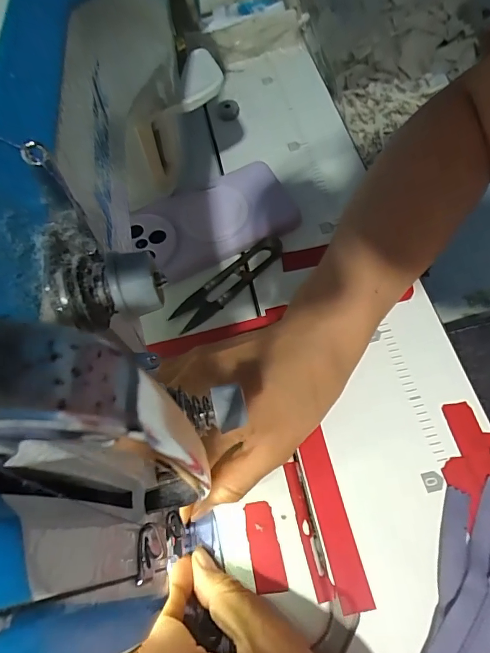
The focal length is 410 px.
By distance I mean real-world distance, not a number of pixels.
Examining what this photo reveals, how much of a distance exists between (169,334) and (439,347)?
7.39 inches

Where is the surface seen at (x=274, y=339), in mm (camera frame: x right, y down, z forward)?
(16, 7, 228)

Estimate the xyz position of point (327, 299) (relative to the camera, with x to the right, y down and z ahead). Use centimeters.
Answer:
(4.9, -1.6, 24.3)

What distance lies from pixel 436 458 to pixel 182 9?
0.349 m

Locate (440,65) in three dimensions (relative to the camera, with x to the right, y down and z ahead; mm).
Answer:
(709, -951, 1504)

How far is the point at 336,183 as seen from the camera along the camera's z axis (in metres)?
0.355

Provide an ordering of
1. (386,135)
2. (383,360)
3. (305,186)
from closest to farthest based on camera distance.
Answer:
(383,360) < (305,186) < (386,135)

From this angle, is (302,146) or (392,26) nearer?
(302,146)

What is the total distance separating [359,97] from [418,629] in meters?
0.889

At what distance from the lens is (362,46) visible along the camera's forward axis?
1.595 meters

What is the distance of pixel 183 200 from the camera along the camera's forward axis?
341mm

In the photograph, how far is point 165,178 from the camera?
0.330 m

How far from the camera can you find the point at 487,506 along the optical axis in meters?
0.230

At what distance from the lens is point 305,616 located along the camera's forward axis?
0.719 feet

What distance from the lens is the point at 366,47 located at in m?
1.611

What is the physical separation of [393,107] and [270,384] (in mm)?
801

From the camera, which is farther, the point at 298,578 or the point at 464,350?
the point at 464,350

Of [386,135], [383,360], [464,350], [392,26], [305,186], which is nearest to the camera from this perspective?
[383,360]

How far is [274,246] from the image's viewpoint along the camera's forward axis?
12.57 inches

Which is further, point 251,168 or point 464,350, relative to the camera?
point 464,350

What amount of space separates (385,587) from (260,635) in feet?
0.249

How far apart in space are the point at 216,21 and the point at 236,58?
0.163ft

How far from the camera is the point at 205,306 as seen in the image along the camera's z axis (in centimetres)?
30.8
